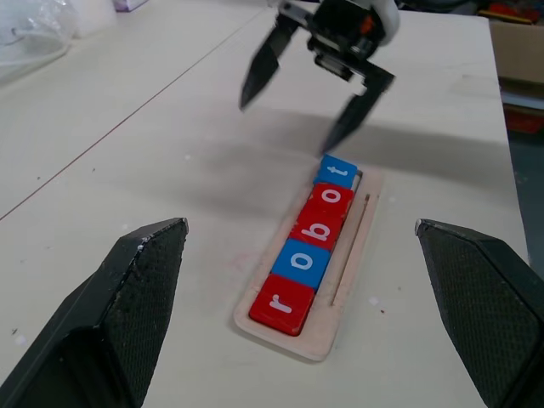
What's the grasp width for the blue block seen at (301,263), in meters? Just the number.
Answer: 0.031
